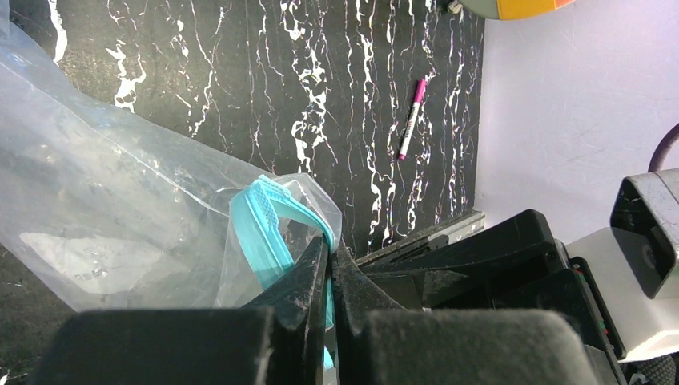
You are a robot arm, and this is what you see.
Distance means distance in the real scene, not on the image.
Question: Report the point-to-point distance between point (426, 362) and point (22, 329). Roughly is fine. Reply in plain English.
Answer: Point (426, 362) and point (22, 329) sit about 347 mm from each other.

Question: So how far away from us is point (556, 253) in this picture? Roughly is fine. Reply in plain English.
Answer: Along the camera's viewing axis, point (556, 253) is 174 mm out.

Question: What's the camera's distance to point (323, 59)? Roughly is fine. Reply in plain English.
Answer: Seen from the camera, point (323, 59) lies at a depth of 434 mm.

